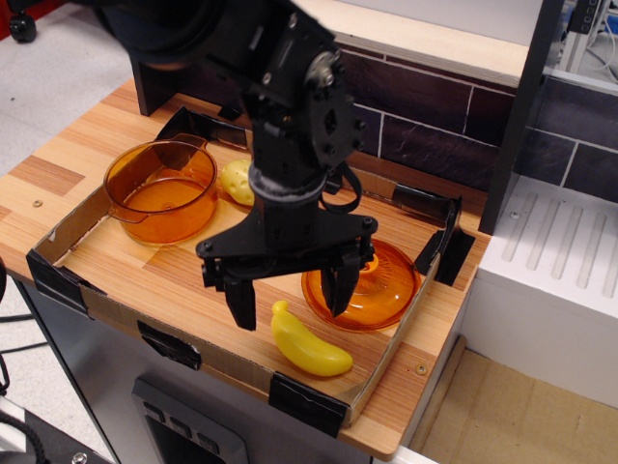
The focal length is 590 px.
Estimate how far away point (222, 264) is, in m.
0.33
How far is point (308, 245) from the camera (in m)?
0.32
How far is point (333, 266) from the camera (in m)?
0.34
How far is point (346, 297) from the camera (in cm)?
36.1
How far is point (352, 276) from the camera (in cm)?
34.7
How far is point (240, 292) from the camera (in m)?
0.33
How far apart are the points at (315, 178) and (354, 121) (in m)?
0.03
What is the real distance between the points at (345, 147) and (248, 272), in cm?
9.7
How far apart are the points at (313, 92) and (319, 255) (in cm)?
12.6
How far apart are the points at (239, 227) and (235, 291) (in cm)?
3.6
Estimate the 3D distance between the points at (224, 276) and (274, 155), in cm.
8.4
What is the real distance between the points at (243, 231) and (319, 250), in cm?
4.7
